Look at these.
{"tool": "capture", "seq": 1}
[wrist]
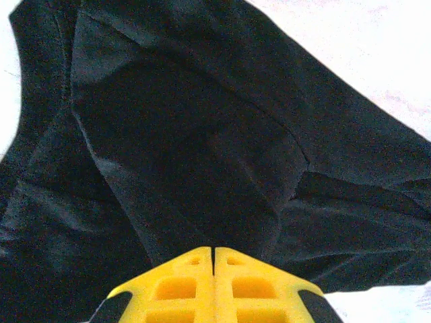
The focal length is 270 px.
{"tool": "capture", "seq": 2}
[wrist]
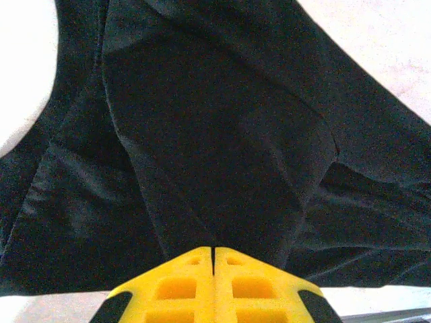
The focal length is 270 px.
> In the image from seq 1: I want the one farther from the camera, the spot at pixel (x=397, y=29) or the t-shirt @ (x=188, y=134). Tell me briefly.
The spot at pixel (x=397, y=29) is the farther one.
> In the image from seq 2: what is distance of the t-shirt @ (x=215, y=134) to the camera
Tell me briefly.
22.3 centimetres from the camera.
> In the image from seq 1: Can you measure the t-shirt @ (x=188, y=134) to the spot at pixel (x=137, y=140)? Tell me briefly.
Somewhere around 4.2 centimetres.
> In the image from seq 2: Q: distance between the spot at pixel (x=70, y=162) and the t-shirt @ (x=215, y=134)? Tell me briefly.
Just about 11.1 centimetres.
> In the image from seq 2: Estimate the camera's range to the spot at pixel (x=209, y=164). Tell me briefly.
Around 21.8 centimetres.
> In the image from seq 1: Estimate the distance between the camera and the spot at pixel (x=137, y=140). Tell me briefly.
Close to 19.2 centimetres.
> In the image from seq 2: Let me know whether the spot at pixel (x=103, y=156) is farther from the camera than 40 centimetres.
no
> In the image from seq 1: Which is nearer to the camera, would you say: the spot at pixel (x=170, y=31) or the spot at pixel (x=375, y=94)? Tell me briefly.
the spot at pixel (x=170, y=31)
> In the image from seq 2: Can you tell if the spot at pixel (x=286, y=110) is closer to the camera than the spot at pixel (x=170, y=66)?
no
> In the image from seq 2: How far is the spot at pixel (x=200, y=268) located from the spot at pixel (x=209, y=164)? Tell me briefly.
Approximately 14.7 centimetres.
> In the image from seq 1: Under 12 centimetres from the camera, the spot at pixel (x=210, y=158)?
no
